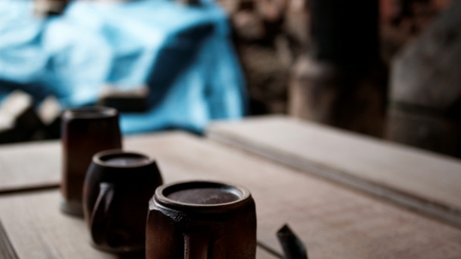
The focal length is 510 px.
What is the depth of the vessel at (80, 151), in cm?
59.5
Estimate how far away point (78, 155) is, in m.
0.559
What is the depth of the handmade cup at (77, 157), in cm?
59.5
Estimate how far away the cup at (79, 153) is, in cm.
59.5
